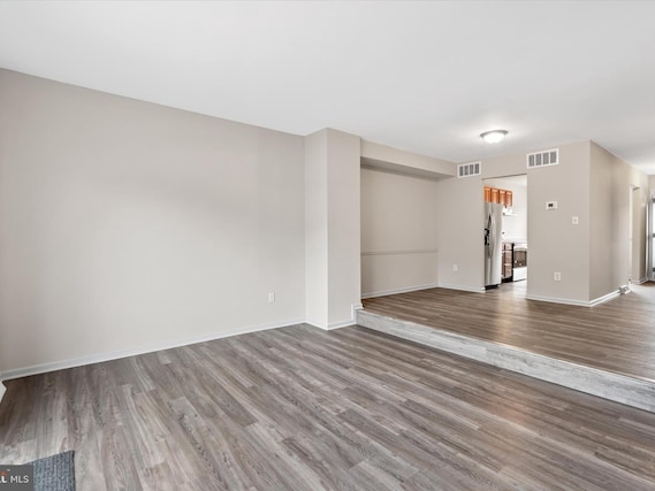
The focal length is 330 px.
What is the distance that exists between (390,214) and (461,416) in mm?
4217

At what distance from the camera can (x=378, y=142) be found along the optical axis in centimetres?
509

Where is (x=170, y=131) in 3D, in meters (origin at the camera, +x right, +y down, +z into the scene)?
(-1.72, -1.25, 3.62)

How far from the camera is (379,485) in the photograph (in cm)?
165

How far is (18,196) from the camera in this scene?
285cm

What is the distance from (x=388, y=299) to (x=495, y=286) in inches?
107

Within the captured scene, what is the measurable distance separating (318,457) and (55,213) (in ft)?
10.1

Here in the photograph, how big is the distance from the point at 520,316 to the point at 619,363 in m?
1.63

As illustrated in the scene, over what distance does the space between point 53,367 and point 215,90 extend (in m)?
2.99

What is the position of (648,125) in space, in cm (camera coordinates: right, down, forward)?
(407, -152, 429)

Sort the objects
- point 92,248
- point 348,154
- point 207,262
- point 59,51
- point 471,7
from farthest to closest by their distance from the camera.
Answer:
1. point 348,154
2. point 207,262
3. point 92,248
4. point 59,51
5. point 471,7

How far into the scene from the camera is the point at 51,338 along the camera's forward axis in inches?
117

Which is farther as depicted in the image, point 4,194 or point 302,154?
point 302,154

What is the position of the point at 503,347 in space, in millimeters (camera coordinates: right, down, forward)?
(1654, 963, 3161)

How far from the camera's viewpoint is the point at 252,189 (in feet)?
13.9

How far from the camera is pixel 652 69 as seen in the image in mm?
2862

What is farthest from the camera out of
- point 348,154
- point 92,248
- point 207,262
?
point 348,154

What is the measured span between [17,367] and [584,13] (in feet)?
16.6

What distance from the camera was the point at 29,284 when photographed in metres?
2.89

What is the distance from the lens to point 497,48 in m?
2.55

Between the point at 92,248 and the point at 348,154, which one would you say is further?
the point at 348,154

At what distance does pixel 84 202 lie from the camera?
10.3 feet

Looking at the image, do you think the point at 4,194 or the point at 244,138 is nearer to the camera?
the point at 4,194
